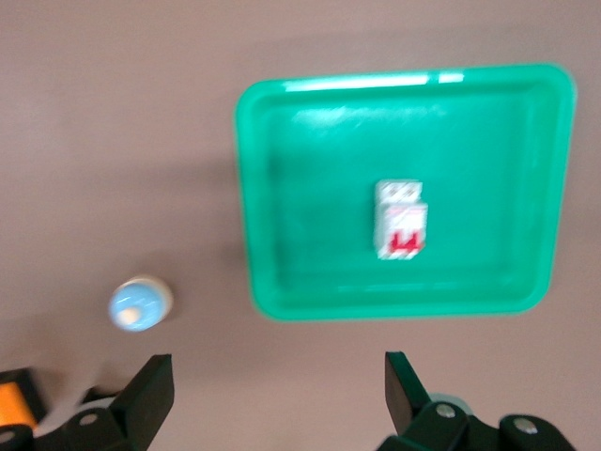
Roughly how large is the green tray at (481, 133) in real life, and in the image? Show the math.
True size ≈ 33.3 cm
Edges: (243, 202), (562, 186)
Size in pixels = √((562 − 243)² + (202 − 186)²) = 319 px
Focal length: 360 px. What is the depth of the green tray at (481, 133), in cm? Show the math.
Distance = focal length × true size / size in pixels = 360 × 33.3 / 319 = 37.6 cm
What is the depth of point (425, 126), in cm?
38.6
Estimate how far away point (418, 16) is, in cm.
35.8
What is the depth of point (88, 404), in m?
0.474
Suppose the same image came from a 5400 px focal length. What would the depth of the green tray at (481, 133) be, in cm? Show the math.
Distance = focal length × true size / size in pixels = 5400 × 33.3 / 319 = 563.7 cm
